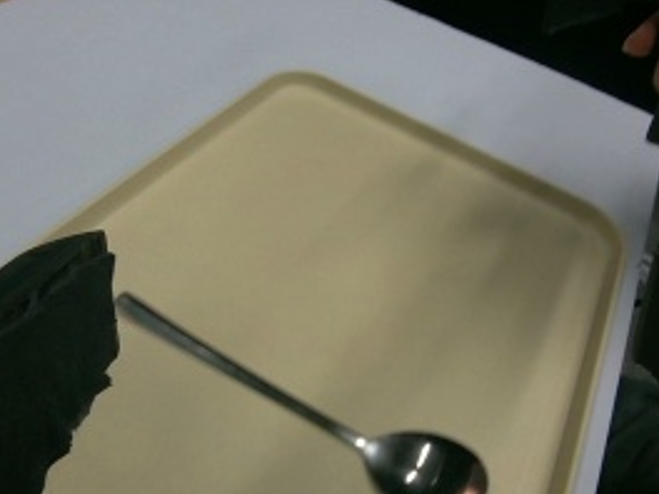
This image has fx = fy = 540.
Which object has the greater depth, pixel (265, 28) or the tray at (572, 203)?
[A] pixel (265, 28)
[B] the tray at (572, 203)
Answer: A
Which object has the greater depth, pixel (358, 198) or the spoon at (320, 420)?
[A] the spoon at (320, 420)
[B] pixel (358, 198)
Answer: B
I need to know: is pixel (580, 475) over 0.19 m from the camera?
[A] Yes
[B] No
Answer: A
